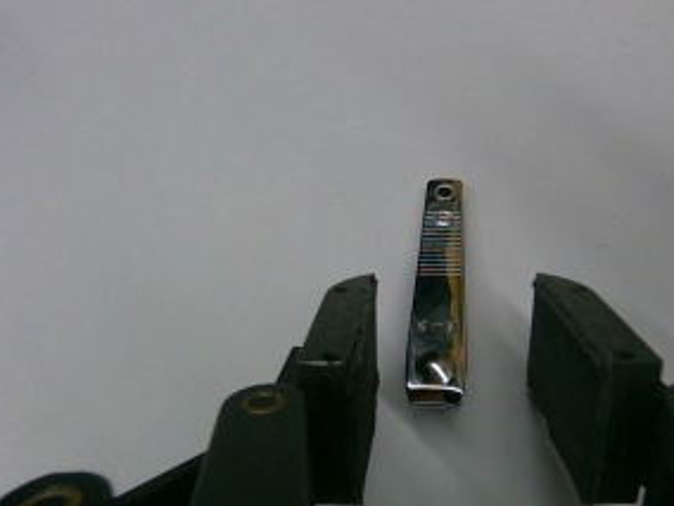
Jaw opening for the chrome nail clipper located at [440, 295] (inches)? 0.4in.
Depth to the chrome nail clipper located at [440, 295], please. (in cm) 11.2cm.
